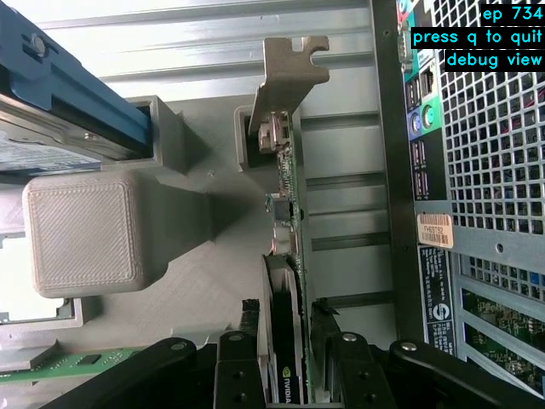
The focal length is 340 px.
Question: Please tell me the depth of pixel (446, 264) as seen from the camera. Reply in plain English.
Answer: Looking through the camera, pixel (446, 264) is about 20.4 cm away.

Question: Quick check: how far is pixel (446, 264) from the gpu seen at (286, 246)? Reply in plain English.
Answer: distance from pixel (446, 264) to the gpu seen at (286, 246) is roughly 11.7 cm

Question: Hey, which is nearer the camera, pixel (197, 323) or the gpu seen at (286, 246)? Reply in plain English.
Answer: Looking at pixel (197, 323) and the gpu seen at (286, 246), the camera sits closer to the gpu seen at (286, 246).

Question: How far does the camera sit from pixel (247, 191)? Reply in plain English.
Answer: The distance between the lens and pixel (247, 191) is 21.8 cm.

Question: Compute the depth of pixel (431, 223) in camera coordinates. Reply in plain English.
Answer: The range from the camera to pixel (431, 223) is 18.6 cm.

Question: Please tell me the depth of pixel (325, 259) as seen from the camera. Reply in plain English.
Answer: The photo places pixel (325, 259) at a depth of 22.2 cm.

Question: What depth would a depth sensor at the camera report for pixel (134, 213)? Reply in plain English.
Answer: The z-distance from the camera to pixel (134, 213) is 7.7 cm.

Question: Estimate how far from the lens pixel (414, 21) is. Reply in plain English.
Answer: Pixel (414, 21) is at a depth of 18.2 cm.

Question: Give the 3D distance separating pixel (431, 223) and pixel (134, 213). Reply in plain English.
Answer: In the real scene, pixel (431, 223) and pixel (134, 213) are separated by 16.2 cm, point to point.

